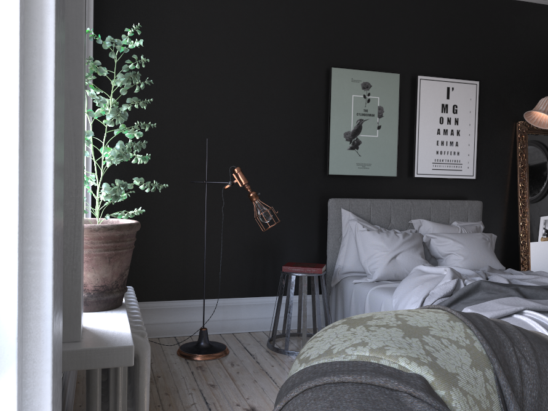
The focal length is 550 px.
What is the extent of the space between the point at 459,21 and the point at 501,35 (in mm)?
562

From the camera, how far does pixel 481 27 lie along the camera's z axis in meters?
5.91

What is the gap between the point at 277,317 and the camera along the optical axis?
4692 mm

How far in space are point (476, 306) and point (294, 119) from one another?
2642 mm

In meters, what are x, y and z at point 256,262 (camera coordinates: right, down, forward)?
(-0.17, 0.55, 5.26)

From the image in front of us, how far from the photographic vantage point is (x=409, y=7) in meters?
5.64

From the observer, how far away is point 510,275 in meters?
4.46

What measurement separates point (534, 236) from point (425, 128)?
180 cm

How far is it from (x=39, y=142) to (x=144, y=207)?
14.4 ft

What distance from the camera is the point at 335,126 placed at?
17.7 feet

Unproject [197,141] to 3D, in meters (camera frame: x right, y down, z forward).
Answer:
(-0.71, -0.59, 5.03)

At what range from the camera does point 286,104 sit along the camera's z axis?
17.3ft

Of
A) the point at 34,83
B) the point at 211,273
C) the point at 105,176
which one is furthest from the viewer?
the point at 211,273

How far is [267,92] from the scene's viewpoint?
17.1 feet

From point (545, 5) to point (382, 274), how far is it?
383 centimetres

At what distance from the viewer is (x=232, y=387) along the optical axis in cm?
379

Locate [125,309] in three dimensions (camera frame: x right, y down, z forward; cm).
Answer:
(-59, 41, 216)

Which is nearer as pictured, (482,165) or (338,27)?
(338,27)

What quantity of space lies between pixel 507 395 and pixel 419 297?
289 centimetres

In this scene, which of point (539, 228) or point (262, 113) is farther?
point (539, 228)

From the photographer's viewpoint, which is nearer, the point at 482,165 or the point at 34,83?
the point at 34,83

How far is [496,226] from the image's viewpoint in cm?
609

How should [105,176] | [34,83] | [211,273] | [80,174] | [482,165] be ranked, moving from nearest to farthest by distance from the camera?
1. [34,83]
2. [80,174]
3. [105,176]
4. [211,273]
5. [482,165]
